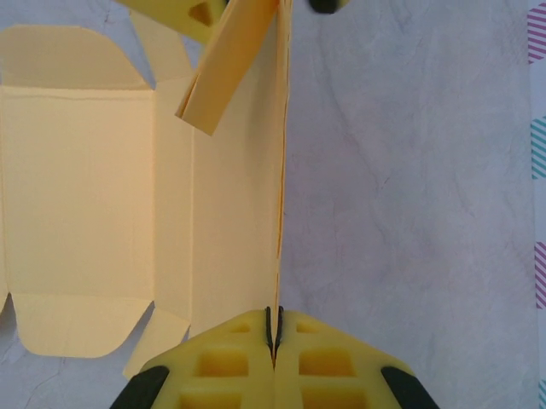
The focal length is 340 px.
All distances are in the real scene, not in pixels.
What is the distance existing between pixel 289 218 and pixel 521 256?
0.341m

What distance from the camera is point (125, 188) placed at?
0.222m

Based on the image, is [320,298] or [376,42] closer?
[320,298]

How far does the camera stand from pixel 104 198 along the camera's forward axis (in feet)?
0.737

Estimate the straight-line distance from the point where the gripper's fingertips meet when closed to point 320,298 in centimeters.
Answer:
24.2

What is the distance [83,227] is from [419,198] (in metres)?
0.340

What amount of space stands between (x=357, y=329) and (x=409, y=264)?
0.311 ft

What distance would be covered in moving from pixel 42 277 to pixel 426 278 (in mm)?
366

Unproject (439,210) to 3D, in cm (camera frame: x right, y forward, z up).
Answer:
(20.2, 39.5, -0.6)

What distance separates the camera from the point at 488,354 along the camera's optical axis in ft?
1.309

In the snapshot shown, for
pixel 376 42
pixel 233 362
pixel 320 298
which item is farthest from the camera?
pixel 376 42

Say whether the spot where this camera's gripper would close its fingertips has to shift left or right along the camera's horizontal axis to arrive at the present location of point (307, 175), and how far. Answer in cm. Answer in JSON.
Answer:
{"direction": "right", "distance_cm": 3.7}

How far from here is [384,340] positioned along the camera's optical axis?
1.136 ft

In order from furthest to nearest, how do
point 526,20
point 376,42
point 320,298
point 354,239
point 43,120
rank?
point 526,20 > point 376,42 > point 354,239 > point 320,298 > point 43,120

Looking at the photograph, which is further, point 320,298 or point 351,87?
point 351,87

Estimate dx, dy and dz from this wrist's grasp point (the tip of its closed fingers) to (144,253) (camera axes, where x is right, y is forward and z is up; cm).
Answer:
(-8.4, 13.0, 0.3)

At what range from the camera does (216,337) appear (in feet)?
0.243

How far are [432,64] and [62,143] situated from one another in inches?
16.45

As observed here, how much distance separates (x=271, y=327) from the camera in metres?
0.079

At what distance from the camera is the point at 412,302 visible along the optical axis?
365 millimetres

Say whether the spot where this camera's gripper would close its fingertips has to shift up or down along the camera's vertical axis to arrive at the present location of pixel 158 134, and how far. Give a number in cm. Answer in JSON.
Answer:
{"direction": "up", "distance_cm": 8.1}

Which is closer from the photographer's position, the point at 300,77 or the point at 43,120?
the point at 43,120

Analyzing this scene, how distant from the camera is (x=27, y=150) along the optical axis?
0.741ft

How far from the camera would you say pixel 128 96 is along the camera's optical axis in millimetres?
221

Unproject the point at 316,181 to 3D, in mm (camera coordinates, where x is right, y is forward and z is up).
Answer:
(47, 336, 24)

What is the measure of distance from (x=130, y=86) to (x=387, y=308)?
31.5 centimetres

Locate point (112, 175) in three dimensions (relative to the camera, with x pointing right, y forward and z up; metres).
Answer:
(-0.105, 0.223, 0.020)
